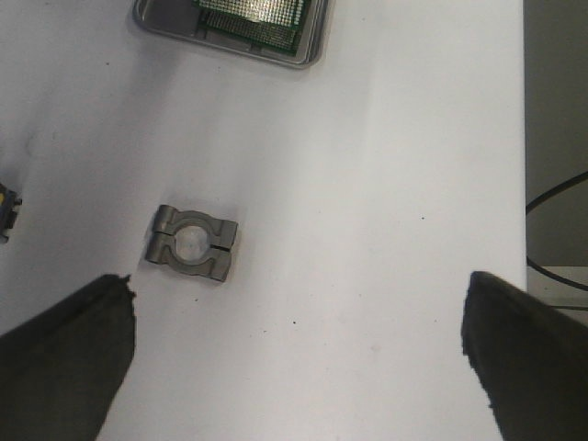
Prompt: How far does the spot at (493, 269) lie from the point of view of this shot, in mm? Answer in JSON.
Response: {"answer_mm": 329}

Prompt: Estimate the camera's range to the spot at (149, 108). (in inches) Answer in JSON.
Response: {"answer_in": 12.8}

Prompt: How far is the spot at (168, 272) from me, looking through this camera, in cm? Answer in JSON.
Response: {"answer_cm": 29.2}

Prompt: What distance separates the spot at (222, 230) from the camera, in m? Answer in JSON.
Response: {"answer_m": 0.295}

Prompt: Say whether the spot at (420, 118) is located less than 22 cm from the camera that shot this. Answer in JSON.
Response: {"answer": false}

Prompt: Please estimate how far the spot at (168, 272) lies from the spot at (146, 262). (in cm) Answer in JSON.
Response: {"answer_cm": 1.6}

